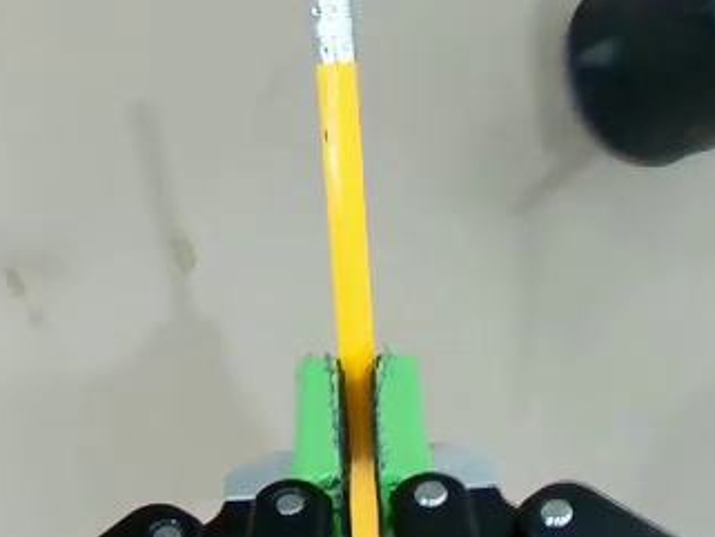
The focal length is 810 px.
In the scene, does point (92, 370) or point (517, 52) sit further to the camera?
point (517, 52)

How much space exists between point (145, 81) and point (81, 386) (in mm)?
107

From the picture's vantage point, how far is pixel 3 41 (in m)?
0.25

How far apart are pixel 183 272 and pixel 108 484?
0.258 ft

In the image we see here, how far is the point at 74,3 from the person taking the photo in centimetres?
25.7

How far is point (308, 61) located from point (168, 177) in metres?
0.07

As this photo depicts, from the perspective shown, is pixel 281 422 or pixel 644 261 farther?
pixel 644 261

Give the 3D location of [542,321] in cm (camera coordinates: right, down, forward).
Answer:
(7.1, 2.1, 30.7)

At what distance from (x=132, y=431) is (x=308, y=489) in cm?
17.1

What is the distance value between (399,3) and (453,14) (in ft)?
0.07

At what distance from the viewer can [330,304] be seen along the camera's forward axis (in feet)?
0.93

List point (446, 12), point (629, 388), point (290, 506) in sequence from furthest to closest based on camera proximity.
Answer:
point (629, 388) > point (446, 12) > point (290, 506)

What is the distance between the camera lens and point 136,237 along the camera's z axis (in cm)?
26.5

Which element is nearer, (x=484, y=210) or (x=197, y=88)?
(x=197, y=88)

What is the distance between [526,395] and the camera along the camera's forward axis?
0.31m

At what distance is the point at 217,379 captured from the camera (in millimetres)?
274

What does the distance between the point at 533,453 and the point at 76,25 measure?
232 millimetres

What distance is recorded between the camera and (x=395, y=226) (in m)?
0.29

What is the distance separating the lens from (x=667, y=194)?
32.4 cm

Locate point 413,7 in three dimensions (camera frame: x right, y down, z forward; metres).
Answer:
(0.021, -0.097, 0.291)

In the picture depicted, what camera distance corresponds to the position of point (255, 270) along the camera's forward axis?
277mm

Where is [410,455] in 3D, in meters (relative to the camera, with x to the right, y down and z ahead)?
(0.008, 0.029, 0.122)

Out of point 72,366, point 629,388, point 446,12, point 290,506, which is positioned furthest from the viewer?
point 629,388
